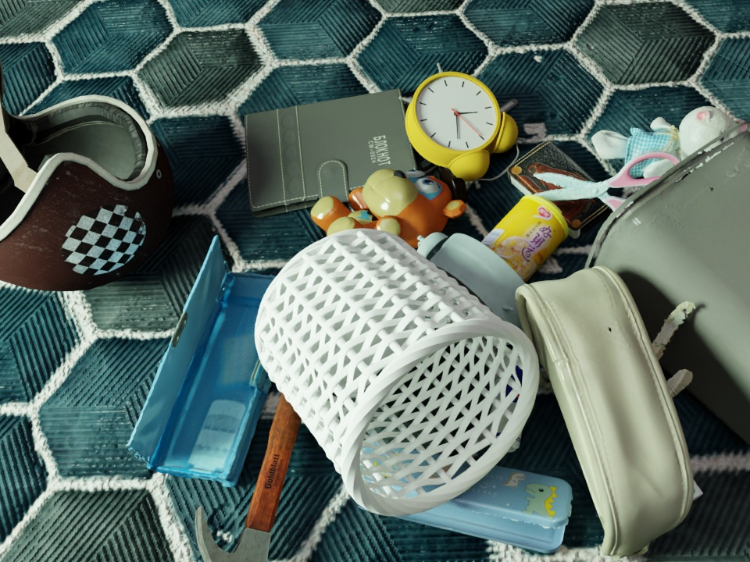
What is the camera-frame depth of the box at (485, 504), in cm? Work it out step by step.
Edge pixels: (400, 516), (550, 553)
Actual size across the view ≈ 14.3 cm
Apparent size = sqrt((550 - 400)^2 + (553 - 516)^2) = 154 px
Focal length ≈ 720 px
Depth = focal length * actual size / apparent size = 720 * 14.3 / 154 = 66.9 cm
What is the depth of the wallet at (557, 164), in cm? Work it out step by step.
Edge pixels: (524, 154), (597, 221)
Actual size across the view ≈ 11.8 cm
Apparent size = sqrt((597 - 524)^2 + (221 - 154)^2) = 99 px
Depth = focal length * actual size / apparent size = 720 * 11.8 / 99 = 85.8 cm
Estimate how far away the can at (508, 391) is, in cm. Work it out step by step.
Edge pixels: (515, 367), (514, 451)
Actual size across the view ≈ 8.5 cm
Apparent size = sqrt((515 - 514)^2 + (451 - 367)^2) = 84 px
Depth = focal length * actual size / apparent size = 720 * 8.5 / 84 = 72.9 cm
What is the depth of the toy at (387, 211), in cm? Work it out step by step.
Edge pixels: (321, 197), (458, 217)
Actual size across the view ≈ 15.5 cm
Apparent size = sqrt((458 - 321)^2 + (217 - 197)^2) = 138 px
Depth = focal length * actual size / apparent size = 720 * 15.5 / 138 = 80.9 cm
